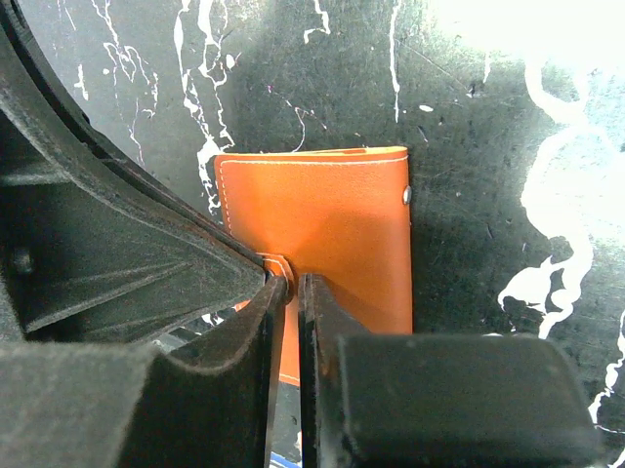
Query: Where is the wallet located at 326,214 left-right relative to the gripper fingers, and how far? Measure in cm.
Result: 1.3 centimetres right
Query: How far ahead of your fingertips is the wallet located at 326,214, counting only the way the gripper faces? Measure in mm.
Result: 13 millimetres
